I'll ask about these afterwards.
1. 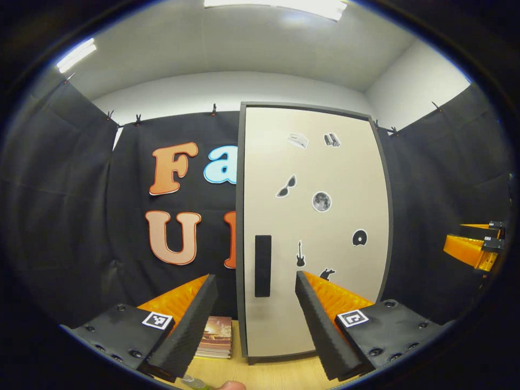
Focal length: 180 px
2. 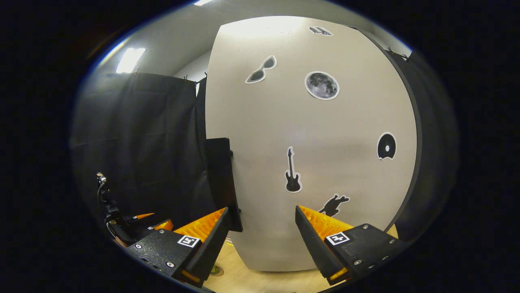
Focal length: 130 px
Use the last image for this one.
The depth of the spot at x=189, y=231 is 8 cm.
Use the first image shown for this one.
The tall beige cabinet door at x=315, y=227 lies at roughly 34 cm from the camera.
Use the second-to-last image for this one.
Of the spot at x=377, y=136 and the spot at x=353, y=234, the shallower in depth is the spot at x=353, y=234.
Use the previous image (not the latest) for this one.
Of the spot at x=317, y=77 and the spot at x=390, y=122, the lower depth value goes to the spot at x=390, y=122.
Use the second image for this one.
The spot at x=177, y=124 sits 82 cm from the camera.
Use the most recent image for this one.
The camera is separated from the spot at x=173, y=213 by 83 cm.
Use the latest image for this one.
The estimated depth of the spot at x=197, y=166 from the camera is 84 cm.
